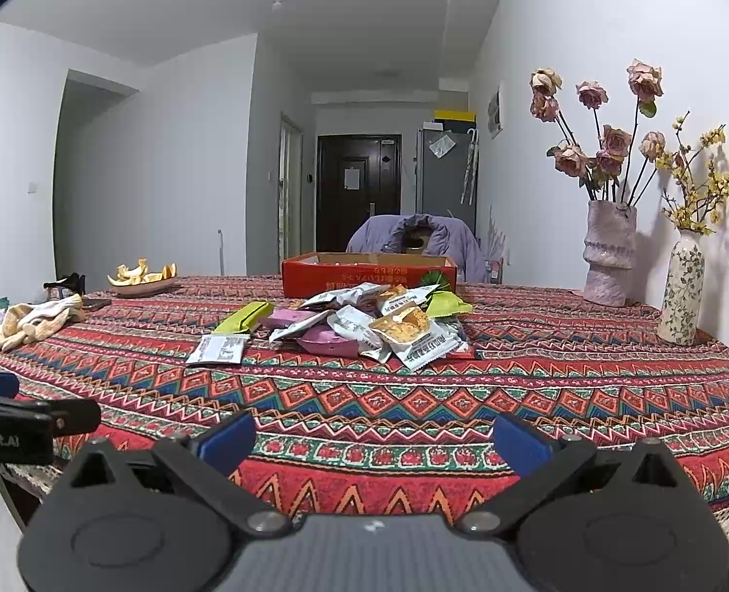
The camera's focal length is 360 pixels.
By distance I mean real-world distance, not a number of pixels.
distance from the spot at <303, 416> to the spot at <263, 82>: 355.1 centimeters.
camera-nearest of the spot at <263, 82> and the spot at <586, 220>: The spot at <586, 220>.
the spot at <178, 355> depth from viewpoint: 39.0 centimeters.
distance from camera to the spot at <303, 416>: 27.0 centimeters.
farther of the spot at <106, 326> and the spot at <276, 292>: The spot at <276, 292>.
